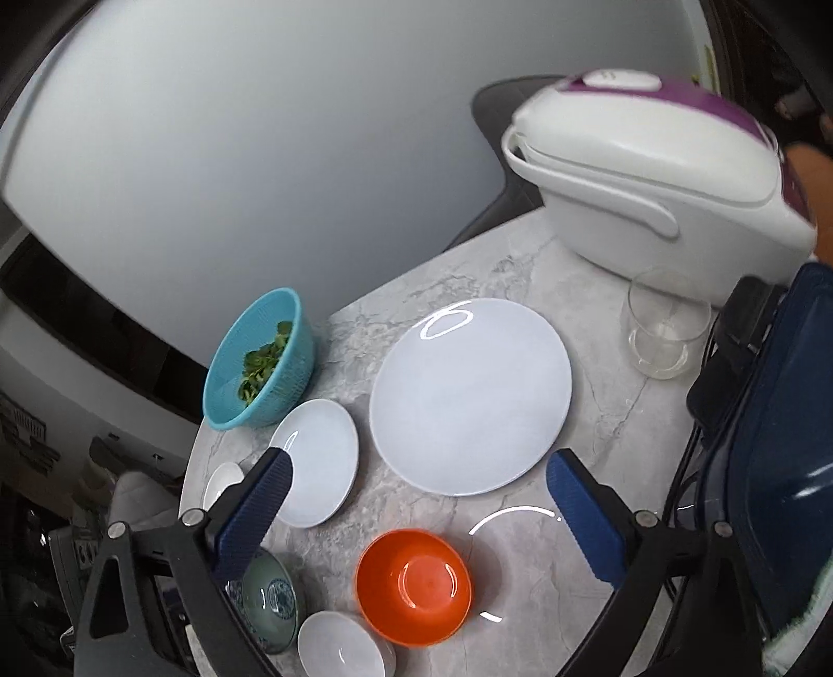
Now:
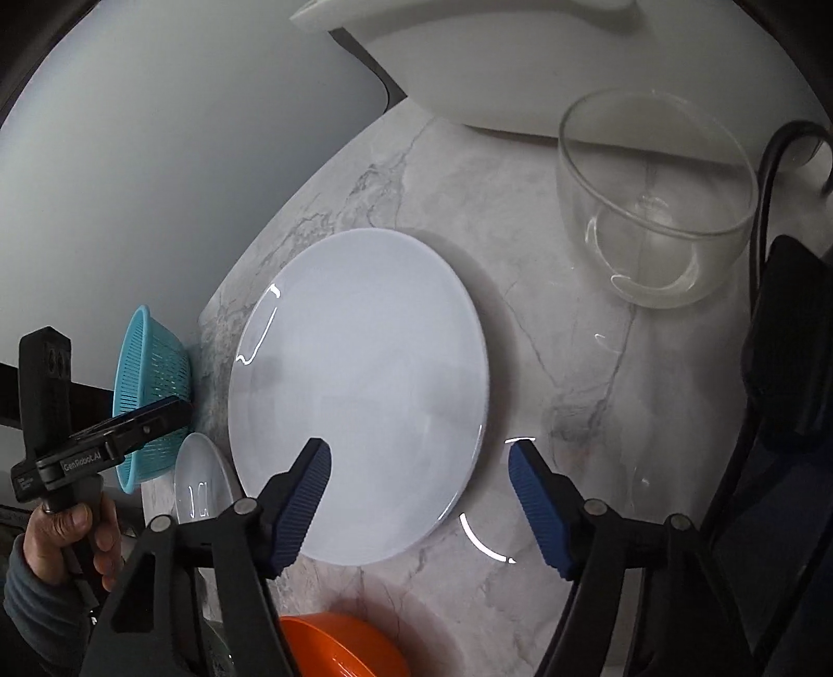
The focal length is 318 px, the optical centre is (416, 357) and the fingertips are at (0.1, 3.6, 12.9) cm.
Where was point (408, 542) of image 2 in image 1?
[495, 486]
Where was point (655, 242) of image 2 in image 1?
[664, 347]
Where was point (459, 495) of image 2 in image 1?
[536, 461]
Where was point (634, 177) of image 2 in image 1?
[665, 308]
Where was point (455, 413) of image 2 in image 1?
[544, 418]
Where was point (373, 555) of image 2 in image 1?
[468, 491]
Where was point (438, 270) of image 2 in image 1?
[555, 340]
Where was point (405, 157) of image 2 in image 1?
[533, 259]
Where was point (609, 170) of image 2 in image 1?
[653, 302]
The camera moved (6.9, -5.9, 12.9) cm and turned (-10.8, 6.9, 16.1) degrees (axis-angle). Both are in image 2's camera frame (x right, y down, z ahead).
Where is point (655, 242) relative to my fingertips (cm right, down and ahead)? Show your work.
Same point in image 1: (664, 347)
Lens distortion: too large to triangulate
Estimated depth ≈ 11.6 cm
Right of the camera ≈ 11.7 cm
Down from the camera ≈ -5.7 cm
From the fingertips = (right, down, depth) - fingertips = (11.7, -5.7, 11.6) - (0.1, 3.6, 12.9) = (11.6, -9.3, -1.3) cm
Between the fingers? no
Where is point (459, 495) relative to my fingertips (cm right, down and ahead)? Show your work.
Same point in image 1: (536, 461)
Lens distortion: small
Corrected for the turn = (536, 461) rotated by (10.8, -6.9, -16.1) degrees = (505, 367)
Parallax in y = 367 - 495 = -128 px
Pixels from centre = 367 - 357 = 10 px
Depth = (focal length · move down - pixels from centre · move ahead) / parallax = (318 · (-5.9) - 10 · 12.9) / (-128) = (-1876.2 - 129) / (-128) = -2005.2 / (-128) = 15.7 cm
Right of the camera ≈ 2.3 cm
Down from the camera ≈ 7.3 cm
From the fingertips = (right, down, depth) - fingertips = (2.3, 7.3, 15.7) - (0.1, 3.6, 12.9) = (2.2, 3.7, 2.8) cm
Between the fingers? no
